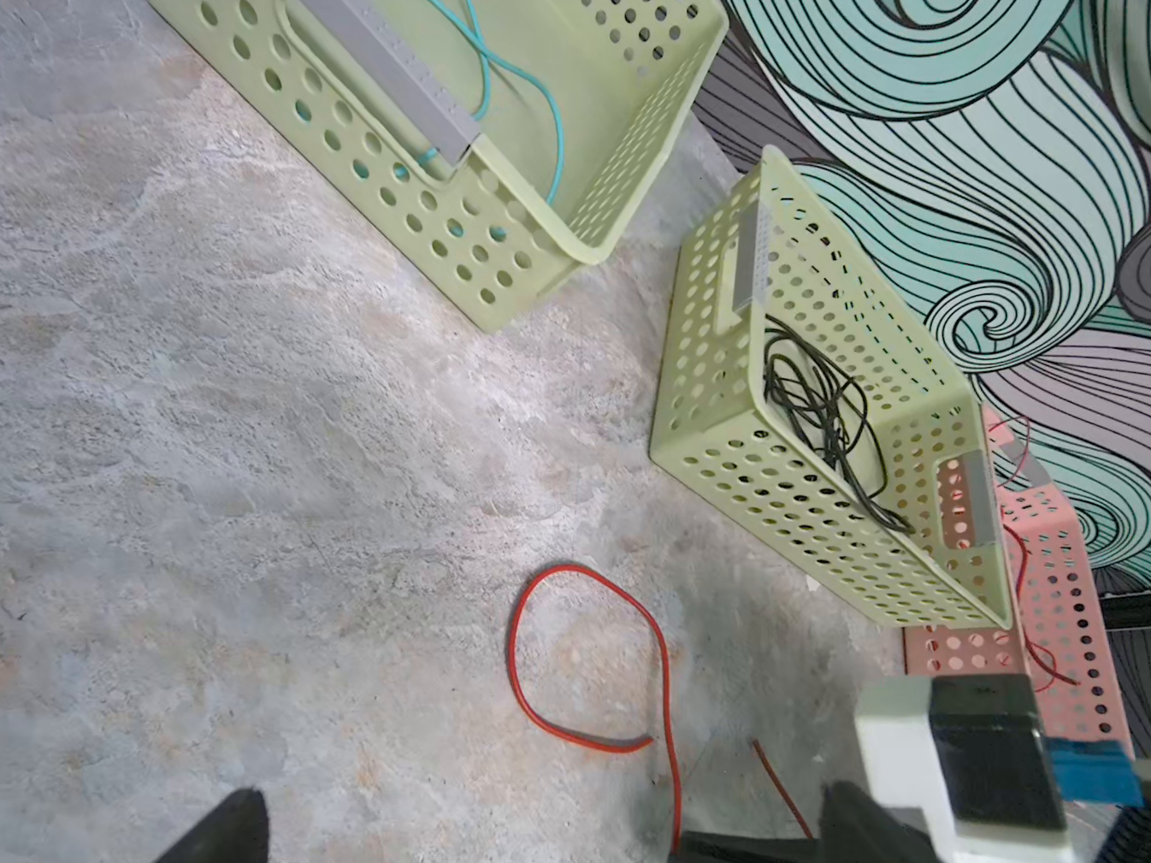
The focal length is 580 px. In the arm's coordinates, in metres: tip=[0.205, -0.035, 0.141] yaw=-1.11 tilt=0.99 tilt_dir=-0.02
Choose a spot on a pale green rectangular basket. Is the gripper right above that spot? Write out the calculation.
Pale green rectangular basket: pixel (721, 440)
Where the gripper would land: (314, 760)
Error right in the picture ≈ 0.178 m
Error up in the picture ≈ 0.140 m
Picture right, in the arm's axes = (cos(yaw), sin(yaw)) = (cos(-1.11), sin(-1.11)) = (0.445, -0.896)
Picture up, in the arm's axes = (-sin(yaw), cos(yaw)) = (0.896, 0.445)
Move = error right × picture right + error up × picture up = 0.178 × (0.445, -0.896) + 0.140 × (0.896, 0.445) = (0.205, -0.097) m
Goal = tip + move = (0.205, -0.035) + (0.205, -0.097) = (0.410, -0.132) m
Length of the move = √(0.205² + (-0.097)²) = 0.227 m
Lined up (within 0.02 m)? 0.227 ≥ 0.02, so no
